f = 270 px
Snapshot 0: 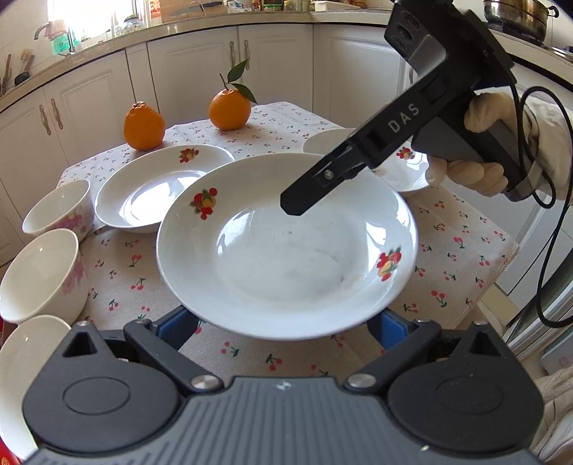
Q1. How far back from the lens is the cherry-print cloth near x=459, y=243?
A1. 247 mm.

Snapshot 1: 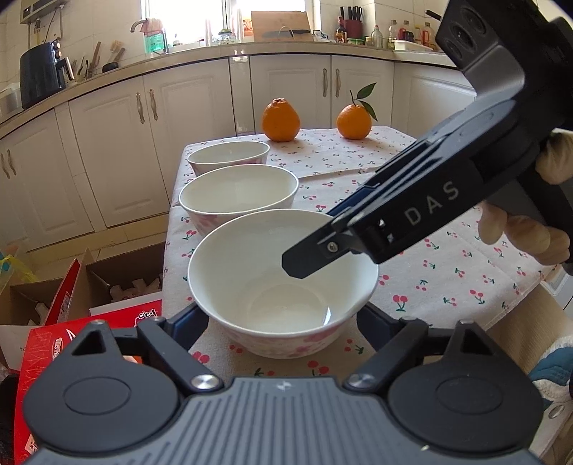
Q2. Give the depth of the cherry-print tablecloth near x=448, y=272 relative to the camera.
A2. 211 mm.

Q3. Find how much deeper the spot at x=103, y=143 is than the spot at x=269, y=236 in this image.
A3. 748 mm.

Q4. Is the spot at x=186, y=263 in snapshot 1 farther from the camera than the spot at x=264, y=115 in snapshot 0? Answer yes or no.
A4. No.

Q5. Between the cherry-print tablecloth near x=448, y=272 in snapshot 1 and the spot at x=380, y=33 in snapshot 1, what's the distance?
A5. 1601 mm.

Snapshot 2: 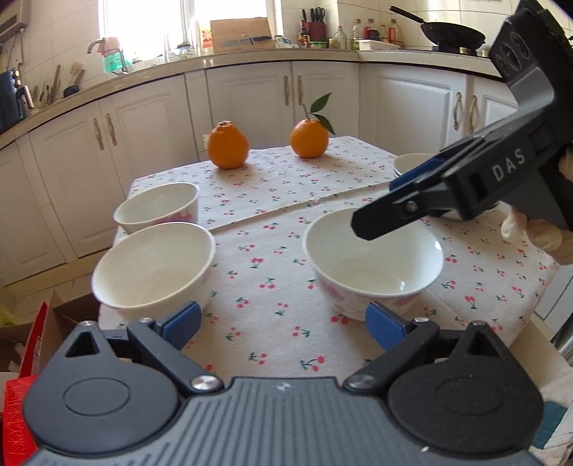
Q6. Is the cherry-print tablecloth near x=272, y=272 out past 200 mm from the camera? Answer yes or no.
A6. Yes.

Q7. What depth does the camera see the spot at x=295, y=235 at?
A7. 312 mm.

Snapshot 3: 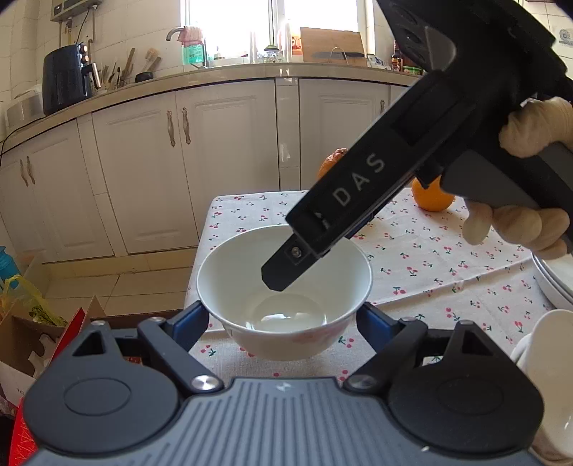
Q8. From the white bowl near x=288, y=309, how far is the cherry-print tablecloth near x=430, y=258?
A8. 217 mm.

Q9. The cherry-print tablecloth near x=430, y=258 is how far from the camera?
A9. 301 mm.

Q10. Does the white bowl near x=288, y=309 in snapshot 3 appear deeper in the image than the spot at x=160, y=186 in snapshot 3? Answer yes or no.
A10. No.

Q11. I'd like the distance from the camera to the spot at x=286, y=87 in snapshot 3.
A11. 871 mm.

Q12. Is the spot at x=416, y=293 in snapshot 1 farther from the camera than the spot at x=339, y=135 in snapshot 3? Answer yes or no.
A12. No.

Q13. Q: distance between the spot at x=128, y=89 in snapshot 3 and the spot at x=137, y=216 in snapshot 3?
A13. 548 mm.

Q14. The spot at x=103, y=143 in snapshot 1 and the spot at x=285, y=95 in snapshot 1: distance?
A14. 849 mm.

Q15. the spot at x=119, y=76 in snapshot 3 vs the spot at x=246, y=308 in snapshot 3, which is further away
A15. The spot at x=119, y=76 in snapshot 3.

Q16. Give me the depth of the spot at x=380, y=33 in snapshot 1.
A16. 1134 mm.

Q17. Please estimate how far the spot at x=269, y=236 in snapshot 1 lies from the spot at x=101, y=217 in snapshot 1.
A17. 1318 mm.

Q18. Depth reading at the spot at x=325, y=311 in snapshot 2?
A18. 217 mm.

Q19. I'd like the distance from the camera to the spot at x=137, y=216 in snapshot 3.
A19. 1049 mm.

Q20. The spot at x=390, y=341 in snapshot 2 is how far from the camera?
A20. 106 mm.

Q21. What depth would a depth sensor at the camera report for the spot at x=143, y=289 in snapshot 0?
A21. 216 mm.

